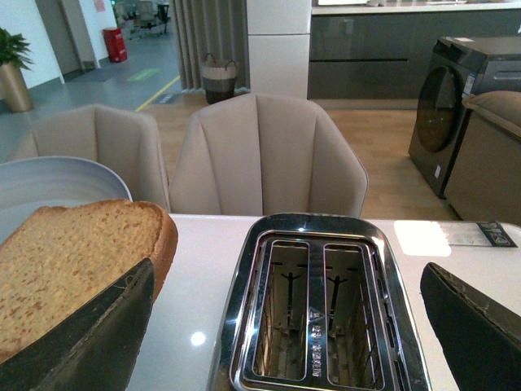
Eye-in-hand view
Sideways and up-down adjustment to point the claw at the chrome-topped toaster, in metres? Roughly is fine.
0.04 m to the right and 0.15 m down to line up with the chrome-topped toaster.
Distance of the bread from the gripper fingertips, in metres? Roughly is fine.
Approximately 0.15 m.
How far ahead of your fingertips is the chrome-topped toaster, counting only the way the gripper faces, in metres? Roughly is fine.
Looks like 0.10 m.
